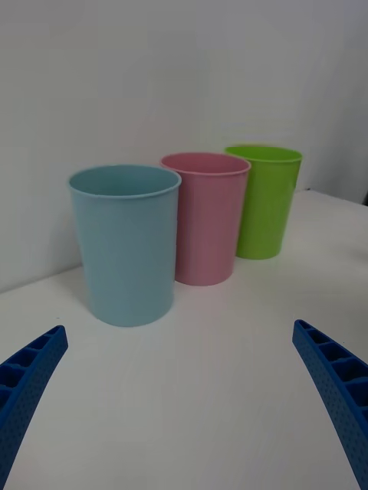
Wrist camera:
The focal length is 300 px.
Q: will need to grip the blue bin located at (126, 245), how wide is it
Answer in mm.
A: 142mm, roughly.
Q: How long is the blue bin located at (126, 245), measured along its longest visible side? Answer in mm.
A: Probably 265mm.
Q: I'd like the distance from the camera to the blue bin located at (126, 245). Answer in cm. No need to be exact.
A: Maybe 41cm.
